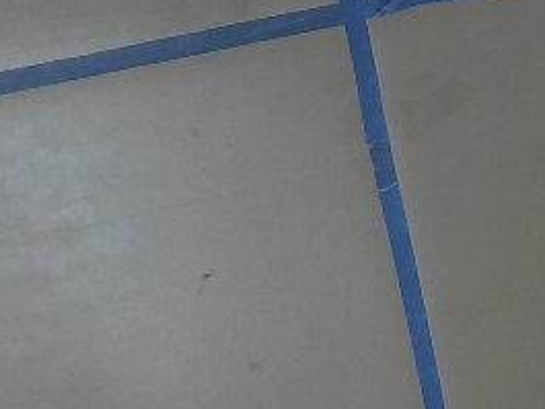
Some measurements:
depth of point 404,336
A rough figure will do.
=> 0.47 m
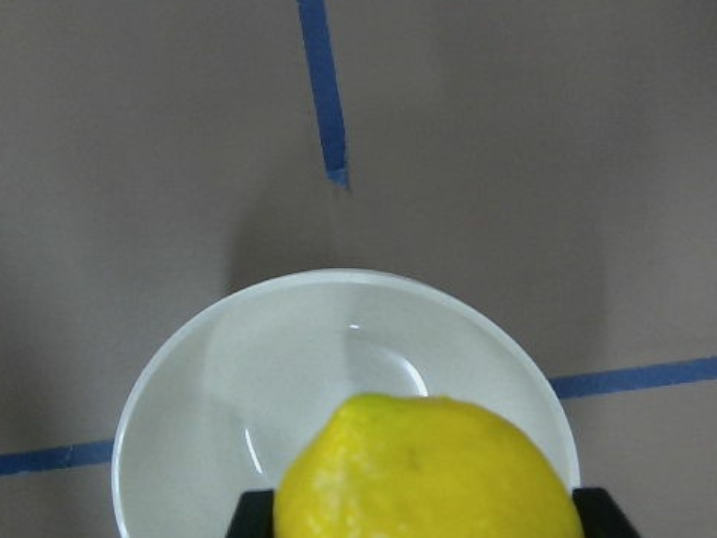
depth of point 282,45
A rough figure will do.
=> 0.26 m
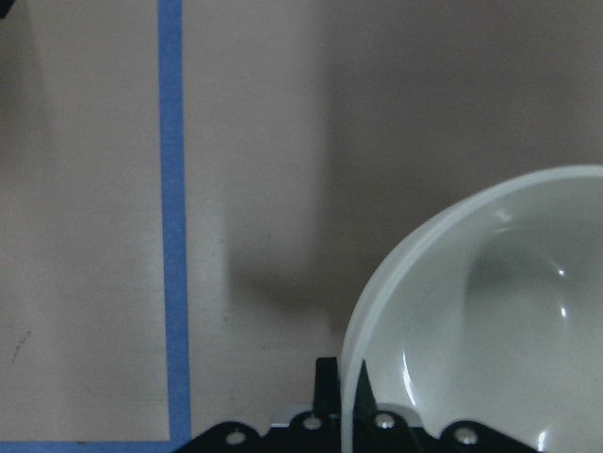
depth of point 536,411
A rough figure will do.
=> 0.20 m
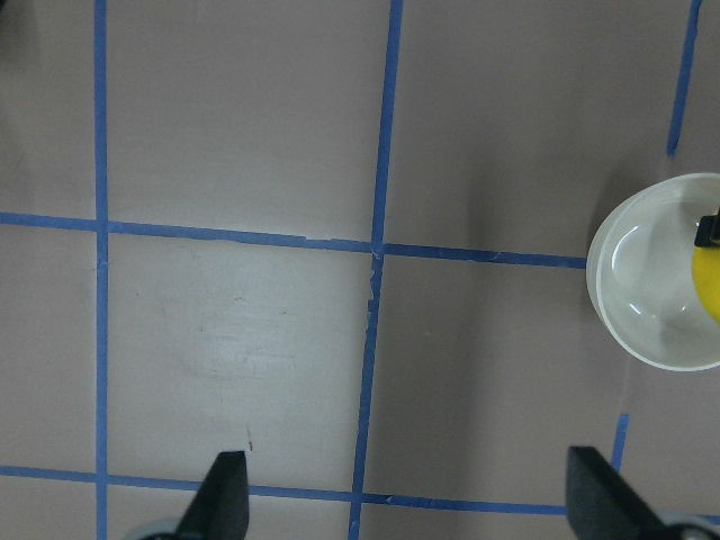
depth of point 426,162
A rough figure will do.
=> 0.44 m
